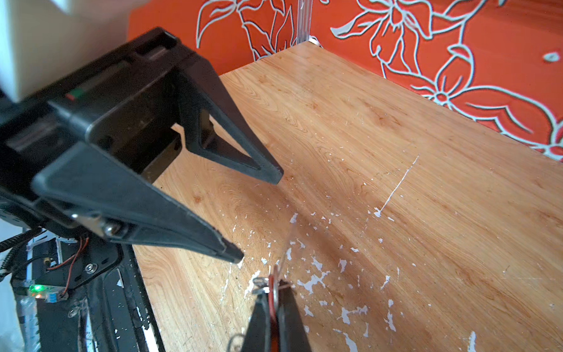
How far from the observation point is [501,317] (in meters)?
0.272

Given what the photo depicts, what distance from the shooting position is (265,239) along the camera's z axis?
0.330m

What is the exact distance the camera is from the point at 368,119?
0.507 meters

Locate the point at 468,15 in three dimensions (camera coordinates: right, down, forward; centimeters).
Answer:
(39.3, -31.6, 45.2)

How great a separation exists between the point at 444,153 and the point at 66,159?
549 millimetres

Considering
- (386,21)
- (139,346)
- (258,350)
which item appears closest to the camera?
(258,350)

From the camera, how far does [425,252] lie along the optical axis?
32.0 cm

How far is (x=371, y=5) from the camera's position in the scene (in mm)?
584

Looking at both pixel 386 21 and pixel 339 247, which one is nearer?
pixel 339 247

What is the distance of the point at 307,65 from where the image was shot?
2.197ft

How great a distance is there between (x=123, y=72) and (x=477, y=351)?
0.417 metres

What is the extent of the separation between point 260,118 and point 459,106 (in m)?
0.497

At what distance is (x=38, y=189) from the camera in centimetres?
7.0

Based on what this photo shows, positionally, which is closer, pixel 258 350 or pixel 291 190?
pixel 258 350

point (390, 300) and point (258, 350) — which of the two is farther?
point (390, 300)

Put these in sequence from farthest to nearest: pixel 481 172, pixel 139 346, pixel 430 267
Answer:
pixel 481 172 > pixel 430 267 > pixel 139 346

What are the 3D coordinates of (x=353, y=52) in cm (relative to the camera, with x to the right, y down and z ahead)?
(23.4, -37.2, 68.6)

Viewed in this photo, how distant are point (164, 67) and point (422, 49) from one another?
2.135 ft

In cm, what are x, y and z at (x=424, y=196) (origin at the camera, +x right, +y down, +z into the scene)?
(25.2, 3.4, 37.8)

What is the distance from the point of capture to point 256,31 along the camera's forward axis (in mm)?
688

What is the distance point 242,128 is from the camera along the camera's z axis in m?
0.121

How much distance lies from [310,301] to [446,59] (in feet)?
1.958

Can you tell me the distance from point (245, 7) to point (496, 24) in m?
0.604
